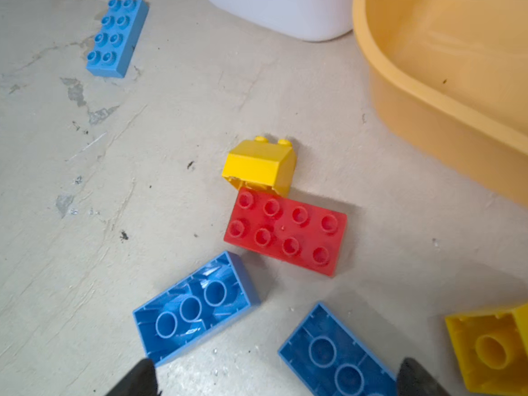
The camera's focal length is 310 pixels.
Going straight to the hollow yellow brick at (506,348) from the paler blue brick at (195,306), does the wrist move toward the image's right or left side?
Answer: Right
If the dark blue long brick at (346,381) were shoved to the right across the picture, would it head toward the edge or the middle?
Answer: The edge
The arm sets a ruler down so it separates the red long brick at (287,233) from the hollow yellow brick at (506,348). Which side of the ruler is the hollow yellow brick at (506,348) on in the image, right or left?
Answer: Right
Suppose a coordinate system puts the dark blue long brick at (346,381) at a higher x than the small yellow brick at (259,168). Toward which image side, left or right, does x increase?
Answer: Right
